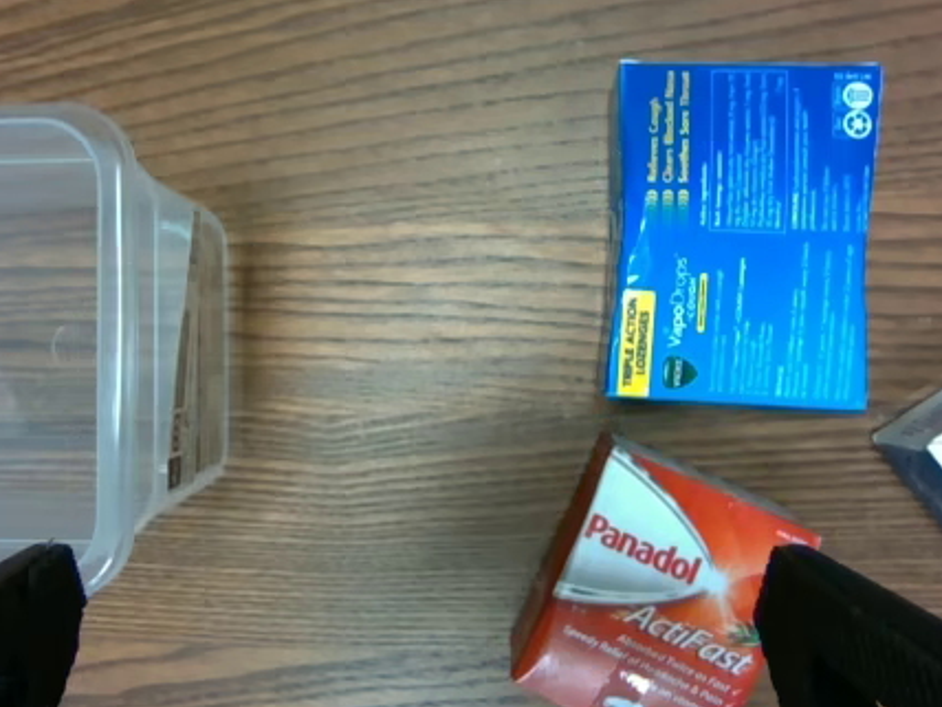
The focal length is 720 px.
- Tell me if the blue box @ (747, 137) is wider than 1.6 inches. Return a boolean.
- True
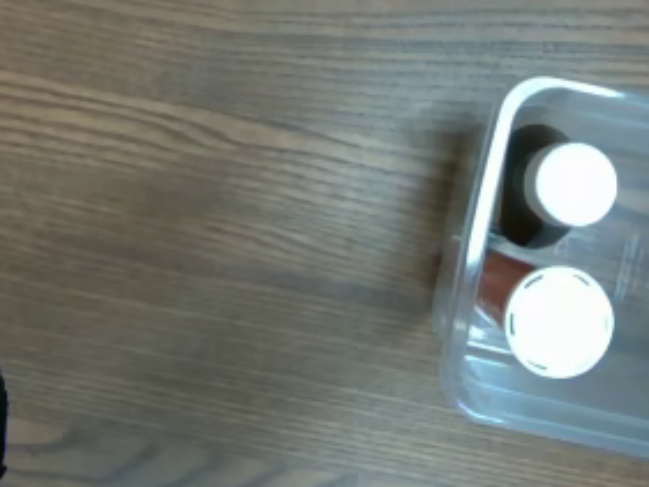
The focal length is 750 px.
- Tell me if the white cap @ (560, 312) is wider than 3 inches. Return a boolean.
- False
